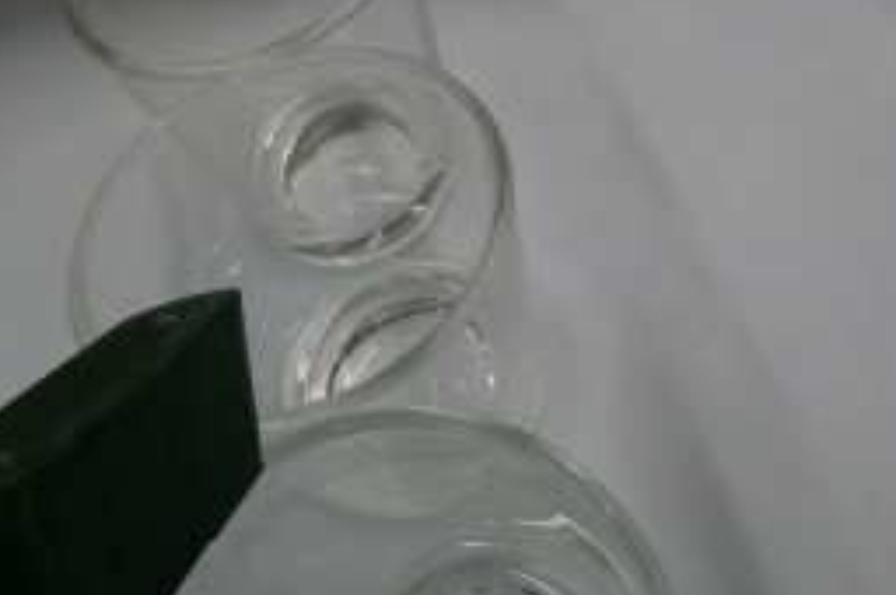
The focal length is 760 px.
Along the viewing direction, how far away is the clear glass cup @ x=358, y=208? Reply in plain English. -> Estimated at 22.1 centimeters.
